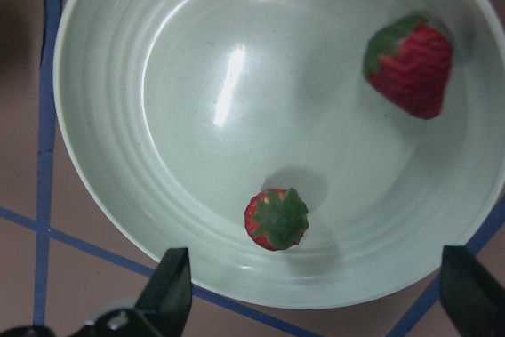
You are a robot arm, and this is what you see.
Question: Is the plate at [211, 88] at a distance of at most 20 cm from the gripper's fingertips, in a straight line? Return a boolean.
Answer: true

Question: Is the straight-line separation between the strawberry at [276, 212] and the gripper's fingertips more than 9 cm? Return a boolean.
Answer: false

